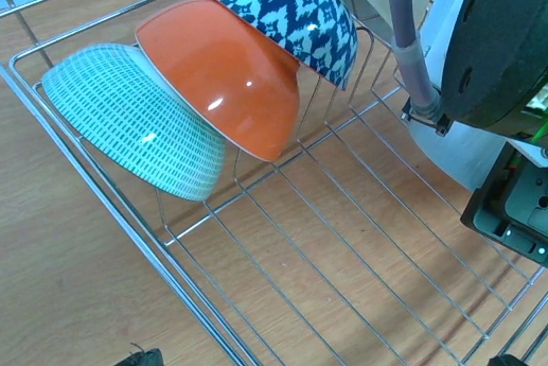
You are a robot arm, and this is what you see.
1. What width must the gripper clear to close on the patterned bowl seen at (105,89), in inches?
1.9 inches
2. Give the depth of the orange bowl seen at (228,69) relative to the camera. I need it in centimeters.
22.2 centimeters
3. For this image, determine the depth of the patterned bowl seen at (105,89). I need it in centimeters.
20.3 centimeters
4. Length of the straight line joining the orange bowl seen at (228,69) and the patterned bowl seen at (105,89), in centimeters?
6.2 centimeters
